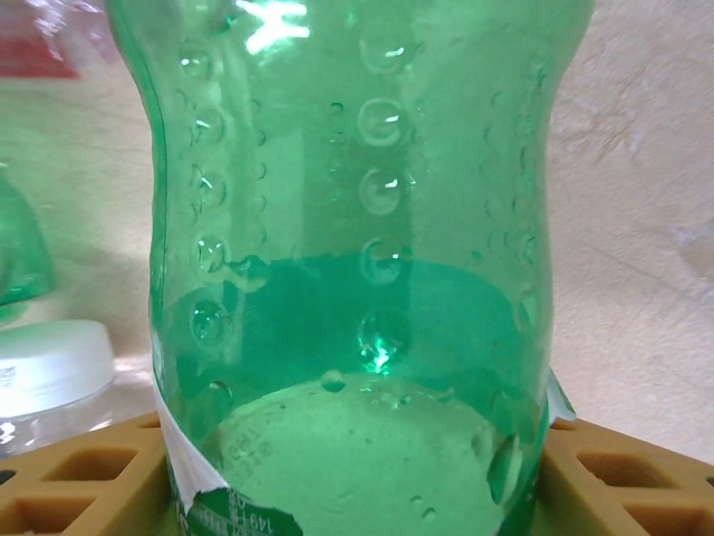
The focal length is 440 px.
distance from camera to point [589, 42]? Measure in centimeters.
12.5

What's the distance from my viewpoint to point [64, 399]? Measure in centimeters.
12.8

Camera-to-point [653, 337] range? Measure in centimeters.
13.7

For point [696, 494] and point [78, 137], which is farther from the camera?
point [78, 137]

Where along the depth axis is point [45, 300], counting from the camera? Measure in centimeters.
16.3

